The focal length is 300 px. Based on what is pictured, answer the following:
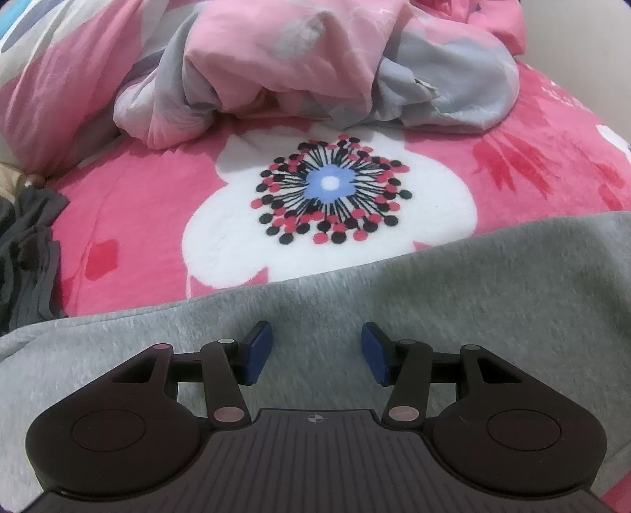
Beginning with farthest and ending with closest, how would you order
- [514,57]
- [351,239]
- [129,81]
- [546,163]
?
[514,57] > [129,81] > [546,163] > [351,239]

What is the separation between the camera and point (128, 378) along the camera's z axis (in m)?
0.073

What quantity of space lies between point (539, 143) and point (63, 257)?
0.551 meters

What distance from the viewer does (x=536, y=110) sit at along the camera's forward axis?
302 millimetres

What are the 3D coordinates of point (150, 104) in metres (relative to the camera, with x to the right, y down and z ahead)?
(-0.178, -0.168, 0.257)

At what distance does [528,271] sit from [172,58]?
329mm

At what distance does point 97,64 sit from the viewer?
0.222 meters

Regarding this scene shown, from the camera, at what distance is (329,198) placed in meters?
0.224

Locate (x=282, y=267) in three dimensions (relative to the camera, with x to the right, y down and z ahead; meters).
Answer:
(-0.020, 0.006, 0.194)

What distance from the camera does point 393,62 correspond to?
230 millimetres

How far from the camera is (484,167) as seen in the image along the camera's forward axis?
0.232m

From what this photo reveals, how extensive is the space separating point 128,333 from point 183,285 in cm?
5.5

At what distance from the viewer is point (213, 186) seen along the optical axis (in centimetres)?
25.2

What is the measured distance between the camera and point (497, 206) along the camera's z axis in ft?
0.672

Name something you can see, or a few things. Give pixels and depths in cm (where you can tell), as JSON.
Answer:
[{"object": "pink blanket", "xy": [150, 205], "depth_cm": 25.3}, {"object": "dark grey garment", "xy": [28, 253]}, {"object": "crumpled quilt cover", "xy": [300, 67], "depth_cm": 19.0}]

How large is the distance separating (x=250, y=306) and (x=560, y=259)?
20.2 centimetres

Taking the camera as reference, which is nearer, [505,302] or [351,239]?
[505,302]

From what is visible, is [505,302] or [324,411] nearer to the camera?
[324,411]
